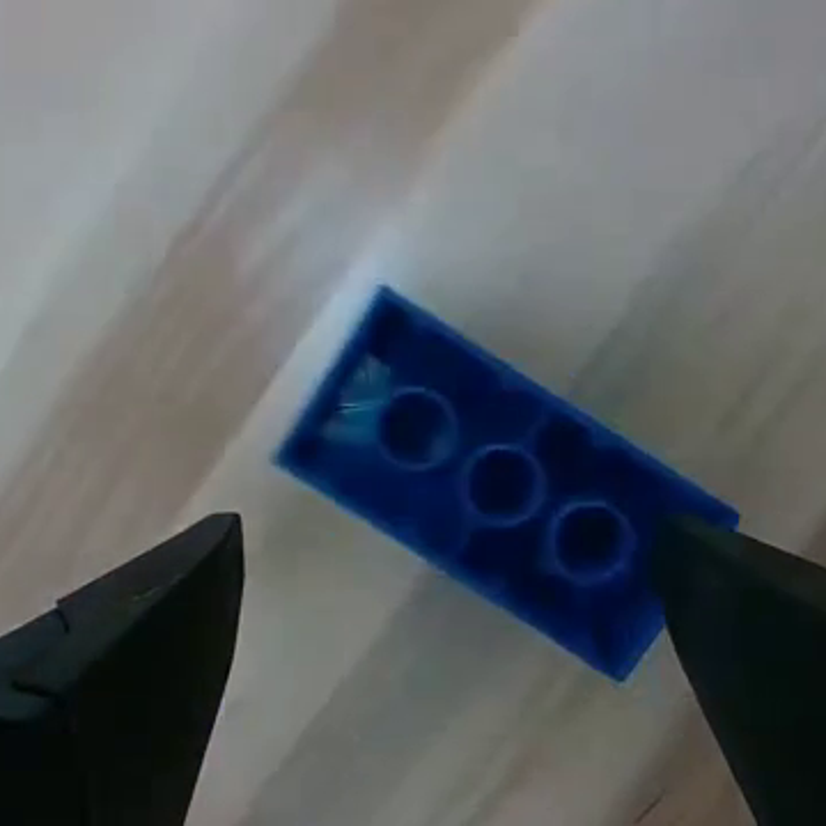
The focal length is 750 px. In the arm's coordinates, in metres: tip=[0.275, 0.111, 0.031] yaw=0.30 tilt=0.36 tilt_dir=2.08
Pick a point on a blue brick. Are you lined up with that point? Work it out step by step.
Blue brick: at (499, 487)
Where the gripper would land: (447, 542)
Error right in the image ≈ 0.008 m
Error up in the image ≈ 0.008 m
Image right, in the arm's axes = (cos(yaw), sin(yaw)) = (cos(0.30), sin(0.30)) = (0.955, 0.296)
Image up, in the arm's axes = (-sin(yaw), cos(yaw)) = (-0.296, 0.955)
Move = error right × image right + error up × image up = 0.008 × (0.955, 0.296) + 0.008 × (-0.296, 0.955) = (0.005, 0.010) m
New position = tip + move = (0.275, 0.111) + (0.005, 0.010) = (0.280, 0.121) m
Distance to move = √(0.005² + 0.010²) = 0.011 m
Lined up (within 0.02 m)? 0.011 < 0.02, so yes
